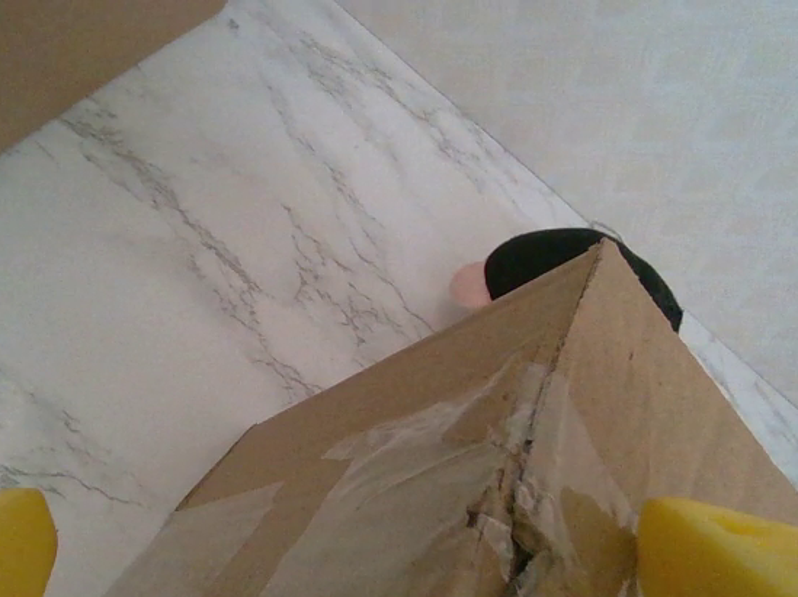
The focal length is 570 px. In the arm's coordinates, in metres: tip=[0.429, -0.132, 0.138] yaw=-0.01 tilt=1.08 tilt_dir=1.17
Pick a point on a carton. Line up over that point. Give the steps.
Carton: pixel (417, 533)
Where the gripper would land: (339, 523)
Gap right in the picture ≈ 0.000 m
Gap up in the picture ≈ -0.004 m
Picture right, in the arm's axes = (cos(yaw), sin(yaw)) = (cos(-0.01), sin(-0.01)) = (1.000, -0.010)
Picture up, in the arm's axes = (-sin(yaw), cos(yaw)) = (0.010, 1.000)
Move = gap right * picture right + gap up * picture up = 0.000 * (1.000, -0.010) + (-0.004) * (0.010, 1.000) = (0.000, -0.004) m
Target = tip + move = (0.429, -0.132) + (0.000, -0.004) = (0.429, -0.136) m
Distance to move = sqrt(0.000^2 + (-0.004)^2) = 0.004 m
Lined up to begin with (within 0.02 m)? 0.004 < 0.02, so yes
